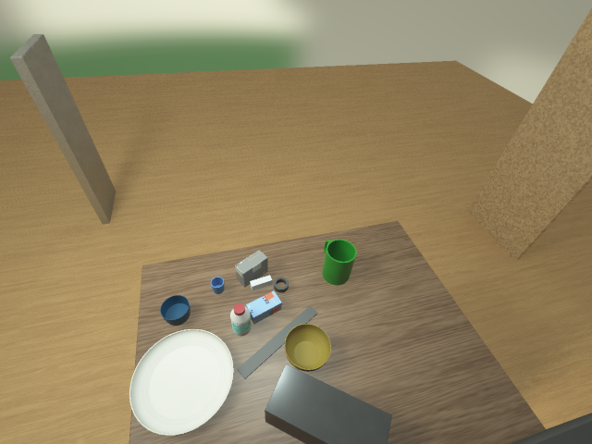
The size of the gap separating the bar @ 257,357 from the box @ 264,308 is 5.1 centimeters.
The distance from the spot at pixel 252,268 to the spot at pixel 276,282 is 9.4 centimeters.
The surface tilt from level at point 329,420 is 0 degrees.
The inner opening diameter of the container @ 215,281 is 3.6 centimeters.
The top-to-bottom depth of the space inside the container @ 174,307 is 3.9 centimeters.
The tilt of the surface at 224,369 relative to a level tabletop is 21 degrees.
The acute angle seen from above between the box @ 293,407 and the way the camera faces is 69 degrees.
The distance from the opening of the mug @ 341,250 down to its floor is 12.0 centimeters.
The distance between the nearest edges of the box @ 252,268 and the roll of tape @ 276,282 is 4.9 centimeters.
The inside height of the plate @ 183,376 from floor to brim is 2.4 centimeters.
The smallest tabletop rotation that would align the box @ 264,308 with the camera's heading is 54 degrees.
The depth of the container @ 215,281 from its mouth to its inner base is 3.7 centimeters.
